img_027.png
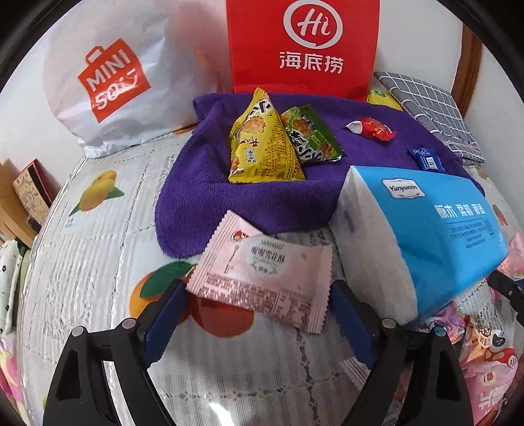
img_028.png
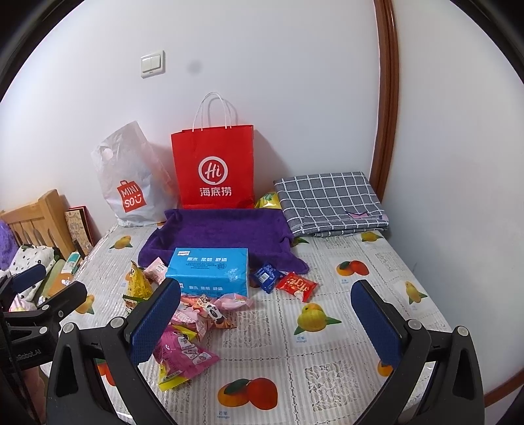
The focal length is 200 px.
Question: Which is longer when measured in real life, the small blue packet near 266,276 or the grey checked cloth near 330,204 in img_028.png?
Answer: The grey checked cloth.

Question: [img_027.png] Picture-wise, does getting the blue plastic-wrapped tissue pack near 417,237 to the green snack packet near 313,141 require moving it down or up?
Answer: Up.

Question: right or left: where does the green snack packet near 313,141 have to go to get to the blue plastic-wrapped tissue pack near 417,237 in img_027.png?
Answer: Right.

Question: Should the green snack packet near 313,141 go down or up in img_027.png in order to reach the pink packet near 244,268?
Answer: Down.

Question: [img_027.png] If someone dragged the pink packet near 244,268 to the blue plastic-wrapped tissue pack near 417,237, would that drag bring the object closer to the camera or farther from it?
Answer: Closer.

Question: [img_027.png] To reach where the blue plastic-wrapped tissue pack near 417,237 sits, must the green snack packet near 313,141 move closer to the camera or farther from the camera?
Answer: Closer.

